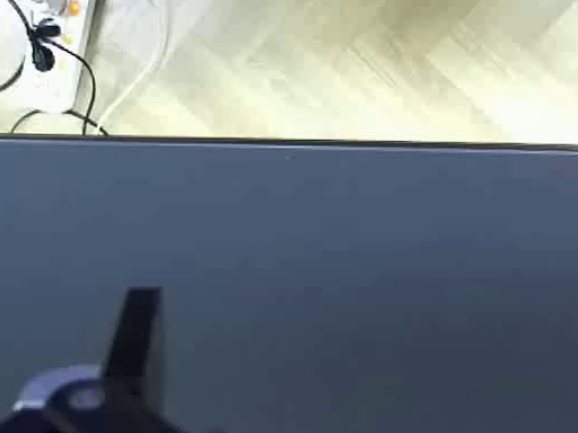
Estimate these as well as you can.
depth of the point at (423, 87): 1.3 m.
distance from the point at (399, 341) to the point at (423, 87): 0.9 m.
range the point at (445, 82) to the point at (498, 129): 0.1 m.
